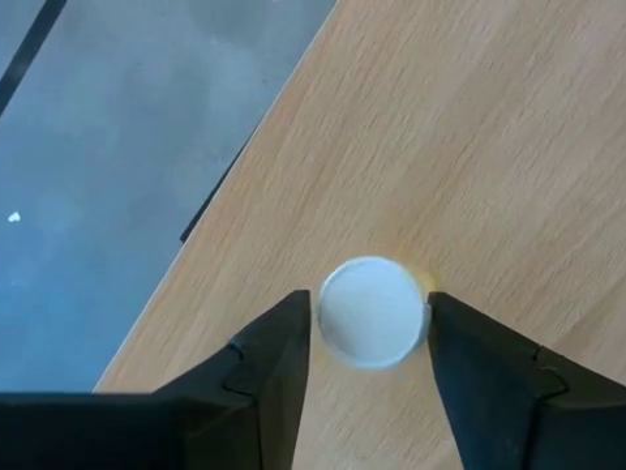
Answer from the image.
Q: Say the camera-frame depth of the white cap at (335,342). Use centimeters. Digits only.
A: 9.8
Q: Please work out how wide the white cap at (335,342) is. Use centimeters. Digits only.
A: 2.5
